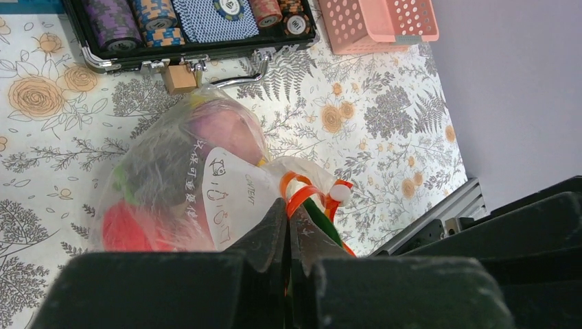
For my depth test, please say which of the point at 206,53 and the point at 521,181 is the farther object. the point at 521,181
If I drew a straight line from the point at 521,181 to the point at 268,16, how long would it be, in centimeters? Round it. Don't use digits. sixty-five centimetres
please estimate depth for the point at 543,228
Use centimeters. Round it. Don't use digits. twelve centimetres
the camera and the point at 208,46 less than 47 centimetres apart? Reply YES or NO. YES
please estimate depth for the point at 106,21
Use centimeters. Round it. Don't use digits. twenty-seven centimetres
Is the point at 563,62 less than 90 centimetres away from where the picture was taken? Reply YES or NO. YES
